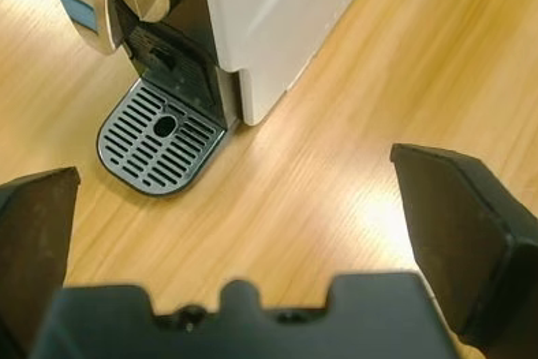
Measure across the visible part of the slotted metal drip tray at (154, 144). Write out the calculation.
Physical size: about 8.3 cm
Opposite edges: (109, 114), (199, 170)
Size in pixels = sqrt((199 - 109)^2 + (170 - 114)^2) = 106 px
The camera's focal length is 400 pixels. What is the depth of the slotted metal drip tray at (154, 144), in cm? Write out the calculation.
Distance = focal length * physical size / size in pixels = 400 * 8.3 / 106 = 31.3 cm
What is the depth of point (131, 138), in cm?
30.7
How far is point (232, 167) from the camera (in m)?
0.324
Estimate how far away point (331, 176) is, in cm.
31.7
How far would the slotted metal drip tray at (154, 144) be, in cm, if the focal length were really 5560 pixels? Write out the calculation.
Distance = focal length * physical size / size in pixels = 5560 * 8.3 / 106 = 435.4 cm
